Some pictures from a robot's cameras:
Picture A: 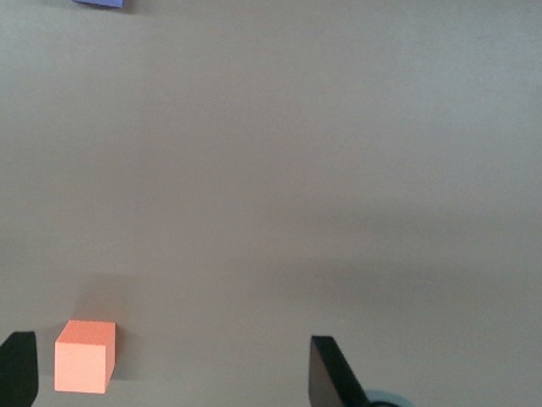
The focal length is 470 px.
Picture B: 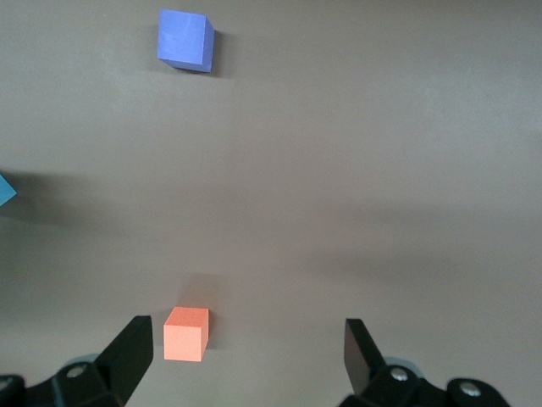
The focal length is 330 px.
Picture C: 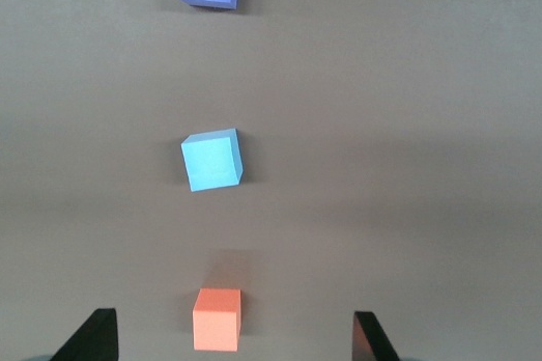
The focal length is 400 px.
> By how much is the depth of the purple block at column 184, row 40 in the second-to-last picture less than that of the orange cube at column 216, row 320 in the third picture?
0.12 m
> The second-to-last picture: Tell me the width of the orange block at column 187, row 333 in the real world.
roughly 0.07 m
